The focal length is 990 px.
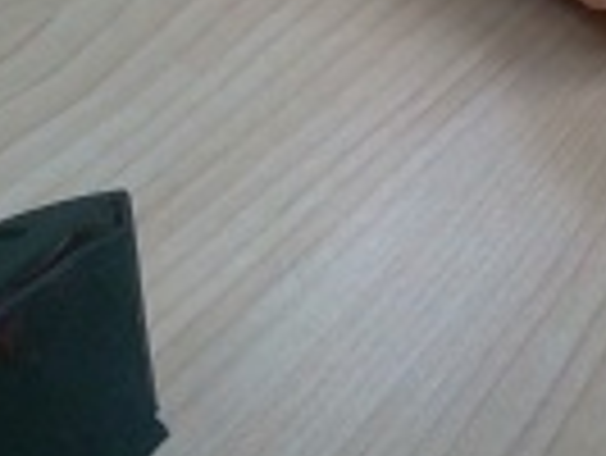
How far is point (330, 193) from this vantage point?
0.163m

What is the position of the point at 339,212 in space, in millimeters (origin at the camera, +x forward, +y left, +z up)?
(160, -6, 3)

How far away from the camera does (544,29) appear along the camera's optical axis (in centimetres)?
18.3

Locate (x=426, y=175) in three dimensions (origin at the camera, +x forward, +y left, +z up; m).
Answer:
(0.163, -0.020, 0.009)

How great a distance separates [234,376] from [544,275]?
1.85 inches

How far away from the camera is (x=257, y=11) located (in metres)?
0.195

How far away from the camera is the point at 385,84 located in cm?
17.8

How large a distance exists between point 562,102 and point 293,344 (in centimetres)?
6.5

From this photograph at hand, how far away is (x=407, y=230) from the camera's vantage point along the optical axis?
156 millimetres

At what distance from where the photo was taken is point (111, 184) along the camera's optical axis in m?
0.170

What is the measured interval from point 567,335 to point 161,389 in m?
0.057

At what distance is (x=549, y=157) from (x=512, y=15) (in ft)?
0.126

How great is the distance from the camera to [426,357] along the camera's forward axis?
140 mm

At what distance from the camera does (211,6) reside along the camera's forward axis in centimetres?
19.7

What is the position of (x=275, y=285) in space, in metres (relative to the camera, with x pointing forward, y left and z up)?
(0.152, 0.003, -0.008)

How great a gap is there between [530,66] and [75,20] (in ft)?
0.280

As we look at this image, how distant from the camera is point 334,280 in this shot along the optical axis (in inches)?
5.96

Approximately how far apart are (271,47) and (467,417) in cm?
8.4
